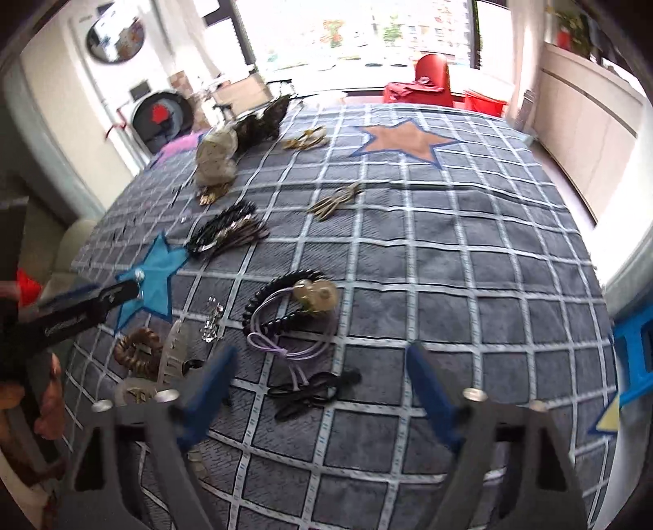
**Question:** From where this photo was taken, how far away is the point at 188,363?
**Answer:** 13.5 cm.

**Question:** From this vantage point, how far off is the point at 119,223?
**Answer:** That's 31.5 cm.

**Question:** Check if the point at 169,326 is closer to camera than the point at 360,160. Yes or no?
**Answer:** yes

